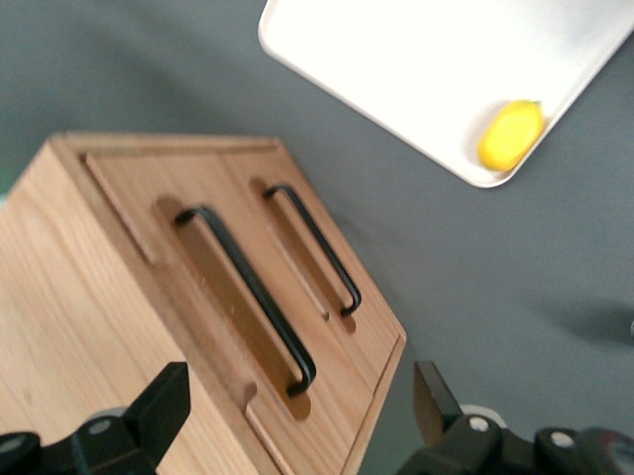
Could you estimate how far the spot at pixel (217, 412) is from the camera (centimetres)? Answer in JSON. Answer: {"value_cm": 24.6}
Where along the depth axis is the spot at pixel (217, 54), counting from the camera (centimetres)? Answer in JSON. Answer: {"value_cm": 55.3}
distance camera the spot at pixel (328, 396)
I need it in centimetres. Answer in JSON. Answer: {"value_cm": 34.0}
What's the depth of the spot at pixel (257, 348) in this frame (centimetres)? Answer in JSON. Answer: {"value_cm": 29.7}
